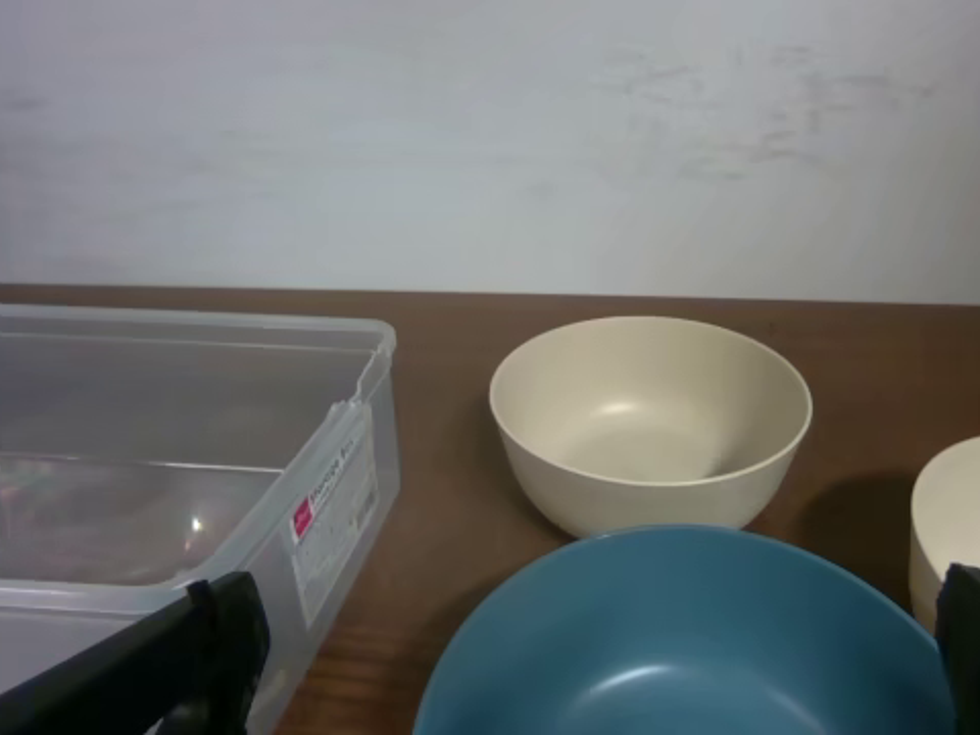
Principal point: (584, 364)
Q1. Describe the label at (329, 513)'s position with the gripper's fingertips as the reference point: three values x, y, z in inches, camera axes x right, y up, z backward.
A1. (-4.3, -1.1, -7.4)

